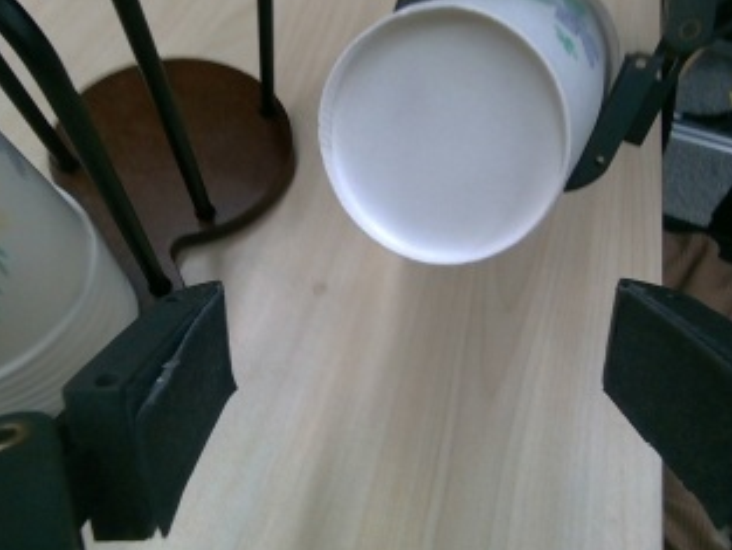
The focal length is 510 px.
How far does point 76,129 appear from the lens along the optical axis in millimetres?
121

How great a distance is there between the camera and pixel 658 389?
8.0cm

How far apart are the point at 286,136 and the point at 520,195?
16.2 centimetres

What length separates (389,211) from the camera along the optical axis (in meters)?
0.115

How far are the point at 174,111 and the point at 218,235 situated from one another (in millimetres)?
67

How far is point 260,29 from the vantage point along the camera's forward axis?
0.675 ft

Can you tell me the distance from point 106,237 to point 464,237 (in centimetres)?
15.8

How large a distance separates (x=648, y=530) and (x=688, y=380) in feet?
0.480

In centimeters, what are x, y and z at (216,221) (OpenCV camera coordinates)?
(-6.3, -2.3, 21.5)

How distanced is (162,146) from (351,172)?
149 mm

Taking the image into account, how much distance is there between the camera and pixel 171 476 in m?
0.071

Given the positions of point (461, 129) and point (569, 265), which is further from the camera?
point (569, 265)

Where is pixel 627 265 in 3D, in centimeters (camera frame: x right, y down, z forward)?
(12.3, -0.4, 23.7)

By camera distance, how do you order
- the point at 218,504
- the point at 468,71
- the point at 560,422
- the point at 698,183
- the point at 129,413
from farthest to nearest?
the point at 698,183, the point at 560,422, the point at 218,504, the point at 468,71, the point at 129,413

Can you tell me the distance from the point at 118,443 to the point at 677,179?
1.327m

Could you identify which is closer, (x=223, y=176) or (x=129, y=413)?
(x=129, y=413)

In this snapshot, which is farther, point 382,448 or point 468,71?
point 382,448

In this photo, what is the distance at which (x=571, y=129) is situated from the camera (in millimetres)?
94

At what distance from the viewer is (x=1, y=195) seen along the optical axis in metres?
0.113

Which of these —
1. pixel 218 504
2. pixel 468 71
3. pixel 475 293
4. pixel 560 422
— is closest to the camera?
pixel 468 71

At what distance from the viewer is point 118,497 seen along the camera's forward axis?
0.063 m

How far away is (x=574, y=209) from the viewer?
0.250 m

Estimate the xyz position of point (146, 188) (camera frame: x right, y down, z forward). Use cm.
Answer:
(-9.4, -3.7, 21.8)
